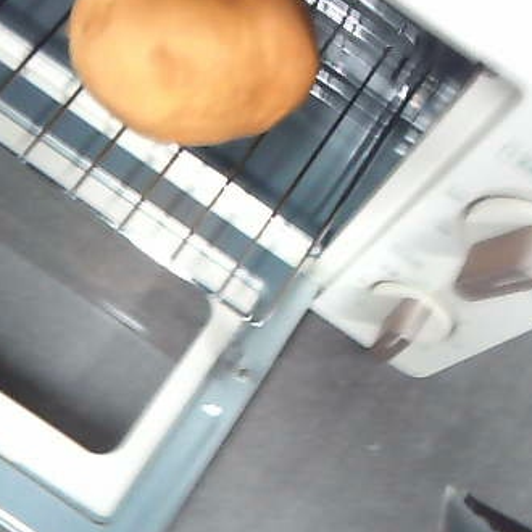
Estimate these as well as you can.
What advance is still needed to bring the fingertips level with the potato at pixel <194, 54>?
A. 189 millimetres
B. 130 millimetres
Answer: B
